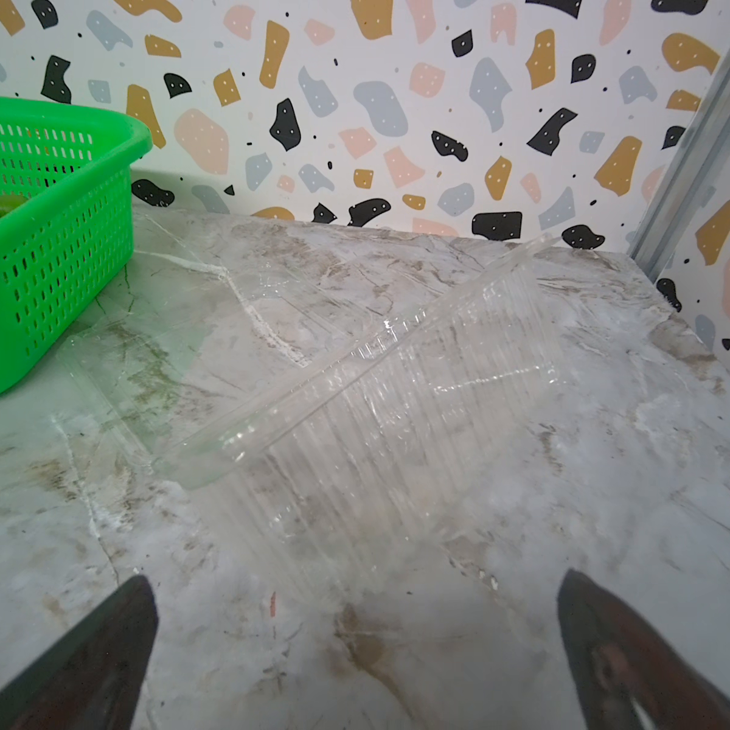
The container at 210,393 right of the gripper?
no
find the forward offset of the container at 210,393 from the fingertips along the approach axis
Give it in centimetres.
15.8cm
